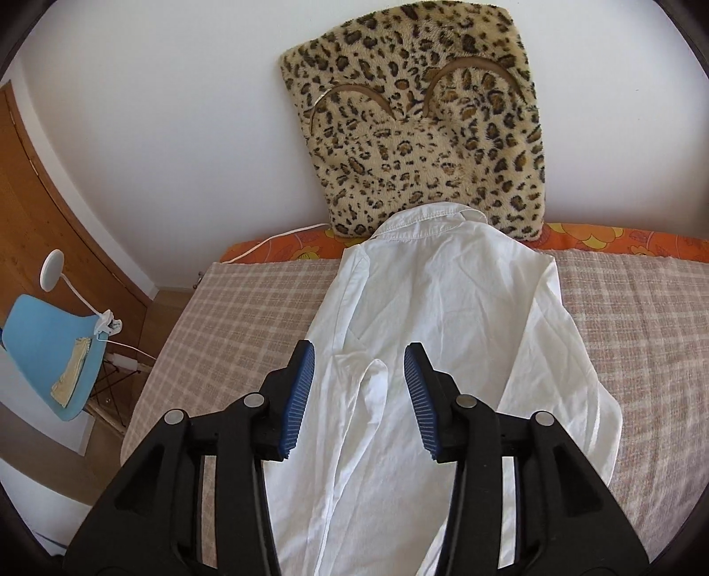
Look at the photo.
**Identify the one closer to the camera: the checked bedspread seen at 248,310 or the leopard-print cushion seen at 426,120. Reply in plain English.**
The leopard-print cushion, it seems.

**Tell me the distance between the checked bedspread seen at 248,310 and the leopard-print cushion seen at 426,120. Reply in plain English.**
It comes to 43.5 centimetres.

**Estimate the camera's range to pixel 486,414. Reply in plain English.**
Maybe 6.8 centimetres.

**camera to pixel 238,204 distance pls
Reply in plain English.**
About 63.0 centimetres from the camera.

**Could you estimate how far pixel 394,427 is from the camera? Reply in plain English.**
The camera is 25.9 centimetres from pixel 394,427.

